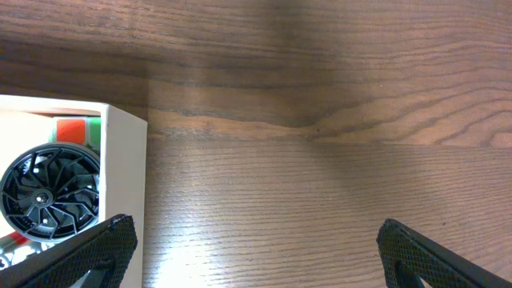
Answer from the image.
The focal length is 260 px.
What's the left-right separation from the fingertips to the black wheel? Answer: left: 0.104m
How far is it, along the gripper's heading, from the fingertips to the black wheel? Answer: around 0.039m
